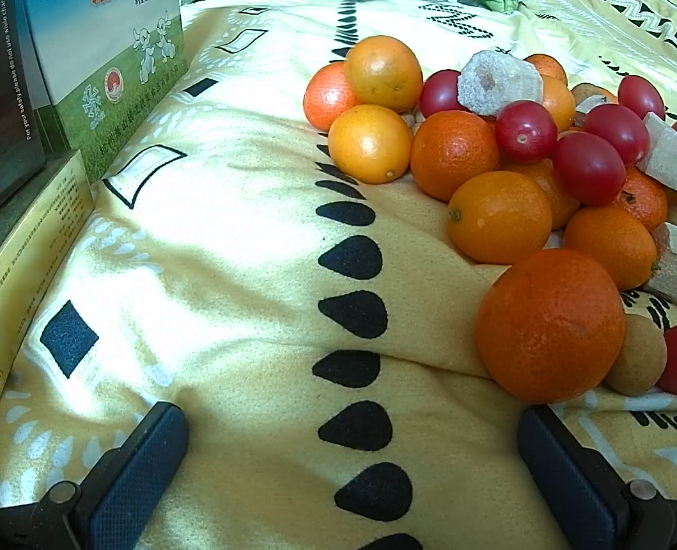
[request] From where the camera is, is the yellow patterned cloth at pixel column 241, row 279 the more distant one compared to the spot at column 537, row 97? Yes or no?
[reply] no
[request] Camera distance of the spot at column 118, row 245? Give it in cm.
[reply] about 12.7 cm
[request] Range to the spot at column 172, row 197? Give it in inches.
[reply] about 5.5 in
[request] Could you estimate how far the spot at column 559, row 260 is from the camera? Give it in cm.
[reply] about 9.1 cm
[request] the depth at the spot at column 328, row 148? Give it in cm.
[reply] about 16.9 cm
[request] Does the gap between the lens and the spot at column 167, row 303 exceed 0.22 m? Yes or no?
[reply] no
